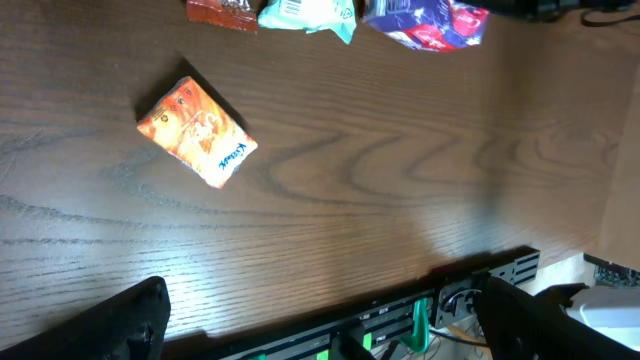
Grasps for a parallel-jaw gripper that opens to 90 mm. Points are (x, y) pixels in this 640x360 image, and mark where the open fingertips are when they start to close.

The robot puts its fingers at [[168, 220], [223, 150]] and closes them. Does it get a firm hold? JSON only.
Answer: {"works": false, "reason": "finger_hits_object"}

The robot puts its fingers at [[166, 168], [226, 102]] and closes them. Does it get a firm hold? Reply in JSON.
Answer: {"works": true}

